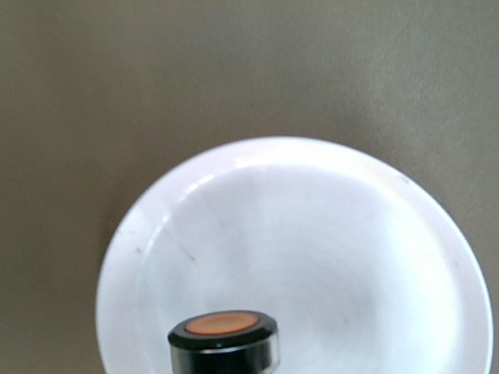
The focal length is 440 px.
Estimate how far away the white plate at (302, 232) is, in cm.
20.3
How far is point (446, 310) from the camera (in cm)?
20.0
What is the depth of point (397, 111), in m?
0.194
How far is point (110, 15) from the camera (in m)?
0.206
